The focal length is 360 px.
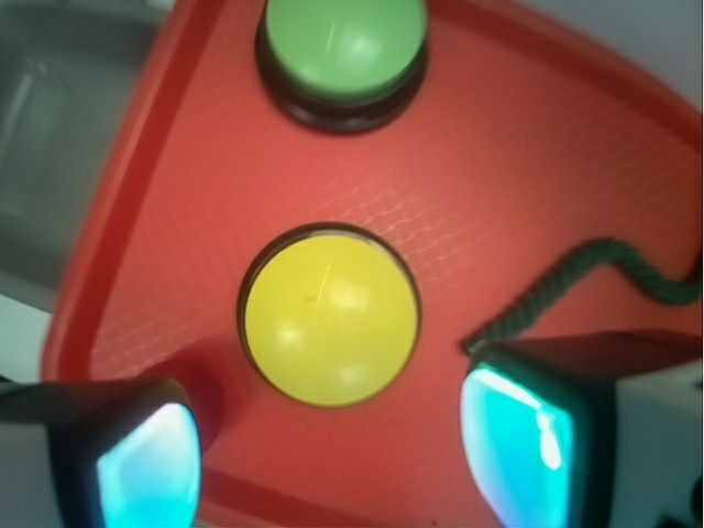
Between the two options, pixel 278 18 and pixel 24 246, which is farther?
pixel 24 246

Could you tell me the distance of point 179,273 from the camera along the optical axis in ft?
0.580

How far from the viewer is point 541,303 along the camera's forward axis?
0.174 metres

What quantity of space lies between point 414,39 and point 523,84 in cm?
7.5

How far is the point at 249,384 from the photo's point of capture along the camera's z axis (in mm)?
177

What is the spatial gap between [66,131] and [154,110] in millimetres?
93

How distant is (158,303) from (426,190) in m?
0.144

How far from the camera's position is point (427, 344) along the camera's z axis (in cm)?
18.0

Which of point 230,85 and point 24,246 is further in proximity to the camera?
point 24,246

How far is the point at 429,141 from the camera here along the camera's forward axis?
18.4 centimetres

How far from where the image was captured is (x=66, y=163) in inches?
8.33

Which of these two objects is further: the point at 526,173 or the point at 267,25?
the point at 526,173

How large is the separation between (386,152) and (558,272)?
0.344 feet

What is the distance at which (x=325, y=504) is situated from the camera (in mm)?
178

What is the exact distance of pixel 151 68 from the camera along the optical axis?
16.6 cm

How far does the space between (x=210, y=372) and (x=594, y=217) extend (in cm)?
21.5

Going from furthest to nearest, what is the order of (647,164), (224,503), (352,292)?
1. (647,164)
2. (224,503)
3. (352,292)

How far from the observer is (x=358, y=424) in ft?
0.586

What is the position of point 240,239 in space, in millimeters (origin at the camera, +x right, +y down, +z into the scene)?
(-46, -15, 179)

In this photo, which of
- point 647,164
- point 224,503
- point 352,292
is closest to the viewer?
point 352,292

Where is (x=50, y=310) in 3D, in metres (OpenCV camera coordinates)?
(-0.147, 0.021, 0.178)

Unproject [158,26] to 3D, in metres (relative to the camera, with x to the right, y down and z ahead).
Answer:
(-0.097, -0.134, 0.189)
